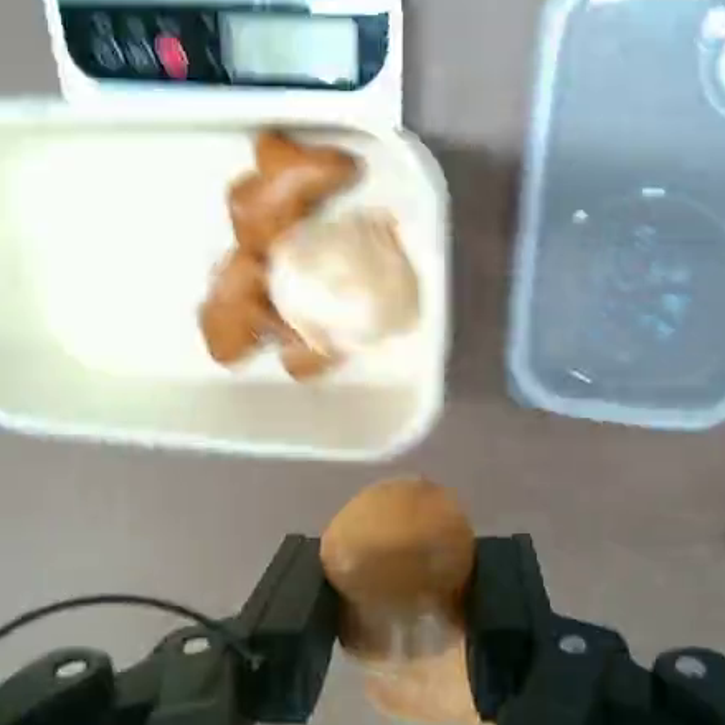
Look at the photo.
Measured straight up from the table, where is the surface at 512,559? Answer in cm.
18.0
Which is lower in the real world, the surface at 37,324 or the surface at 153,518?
surface at 153,518
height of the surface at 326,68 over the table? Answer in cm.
1.6
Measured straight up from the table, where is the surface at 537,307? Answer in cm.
0.0
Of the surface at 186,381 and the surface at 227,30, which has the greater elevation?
surface at 186,381
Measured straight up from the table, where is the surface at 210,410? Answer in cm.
7.5
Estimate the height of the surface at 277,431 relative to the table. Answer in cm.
8.7
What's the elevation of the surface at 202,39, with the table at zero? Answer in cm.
1.7
